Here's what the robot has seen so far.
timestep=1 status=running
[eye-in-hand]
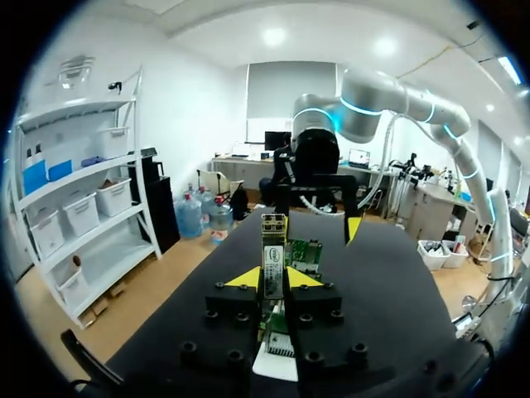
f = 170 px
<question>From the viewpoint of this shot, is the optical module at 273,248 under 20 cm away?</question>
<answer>Yes.</answer>
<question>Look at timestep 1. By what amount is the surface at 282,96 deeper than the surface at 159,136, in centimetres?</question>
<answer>106.1 cm.</answer>
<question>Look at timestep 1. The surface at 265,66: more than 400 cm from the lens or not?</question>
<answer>No.</answer>
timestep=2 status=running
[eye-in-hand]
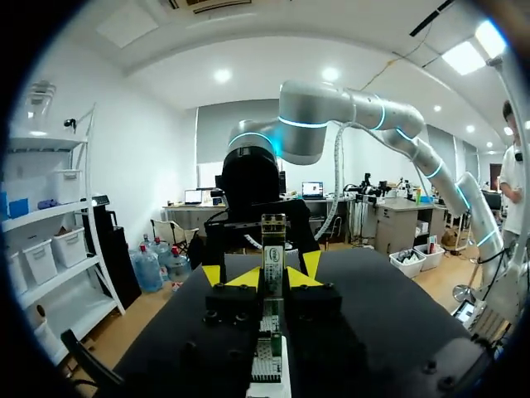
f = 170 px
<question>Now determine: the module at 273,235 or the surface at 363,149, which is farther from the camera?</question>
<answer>The surface at 363,149.</answer>
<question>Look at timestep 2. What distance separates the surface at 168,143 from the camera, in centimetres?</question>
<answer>249.5 cm.</answer>
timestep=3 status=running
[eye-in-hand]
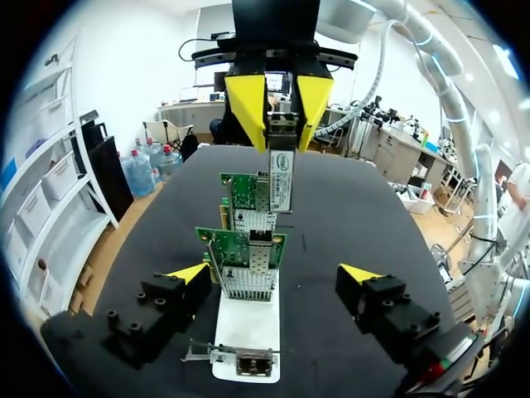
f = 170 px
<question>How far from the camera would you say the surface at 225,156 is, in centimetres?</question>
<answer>54.4 cm.</answer>
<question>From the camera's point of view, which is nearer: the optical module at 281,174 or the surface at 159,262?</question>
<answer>The optical module at 281,174.</answer>
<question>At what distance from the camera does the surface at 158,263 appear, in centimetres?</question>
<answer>23.4 cm.</answer>
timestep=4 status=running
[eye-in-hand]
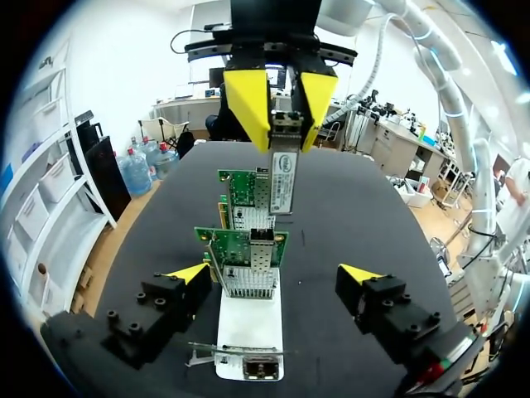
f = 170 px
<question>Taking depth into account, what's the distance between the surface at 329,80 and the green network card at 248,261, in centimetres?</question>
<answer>16.3 cm.</answer>
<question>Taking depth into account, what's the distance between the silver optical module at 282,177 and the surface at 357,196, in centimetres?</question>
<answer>37.2 cm.</answer>
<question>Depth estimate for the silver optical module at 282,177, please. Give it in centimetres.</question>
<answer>10.9 cm.</answer>
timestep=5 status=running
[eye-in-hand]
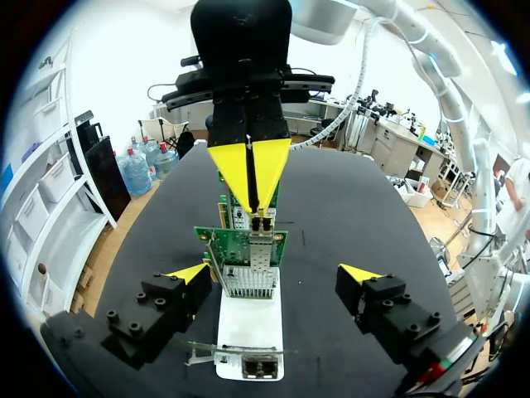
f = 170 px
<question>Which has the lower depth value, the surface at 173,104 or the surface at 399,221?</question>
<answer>The surface at 173,104.</answer>
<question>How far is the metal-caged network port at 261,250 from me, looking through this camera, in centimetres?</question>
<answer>11.8 cm.</answer>
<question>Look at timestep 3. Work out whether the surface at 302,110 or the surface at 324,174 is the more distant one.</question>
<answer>The surface at 324,174.</answer>
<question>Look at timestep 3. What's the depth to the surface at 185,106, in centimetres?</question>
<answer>192.5 cm.</answer>
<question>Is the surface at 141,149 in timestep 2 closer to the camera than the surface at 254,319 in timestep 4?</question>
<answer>No.</answer>
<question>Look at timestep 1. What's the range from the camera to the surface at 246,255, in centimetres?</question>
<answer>47.9 cm.</answer>
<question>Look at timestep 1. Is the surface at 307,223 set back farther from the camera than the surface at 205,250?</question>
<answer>No.</answer>
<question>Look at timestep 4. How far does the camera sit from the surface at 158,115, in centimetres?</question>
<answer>205.2 cm.</answer>
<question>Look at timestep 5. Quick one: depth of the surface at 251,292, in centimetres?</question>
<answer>18.5 cm.</answer>
